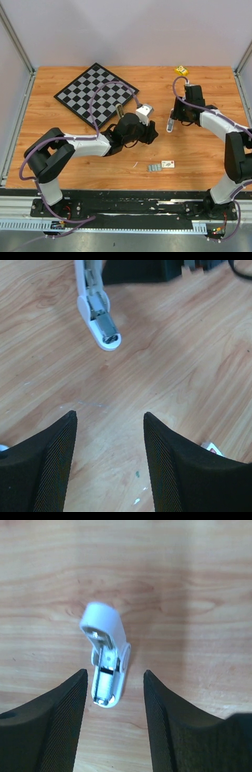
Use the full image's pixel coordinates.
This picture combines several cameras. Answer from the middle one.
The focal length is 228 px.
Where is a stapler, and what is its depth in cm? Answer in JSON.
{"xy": [100, 320], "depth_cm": 24.6}
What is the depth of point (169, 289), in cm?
30.6
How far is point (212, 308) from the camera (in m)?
0.320
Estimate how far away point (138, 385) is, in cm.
25.7
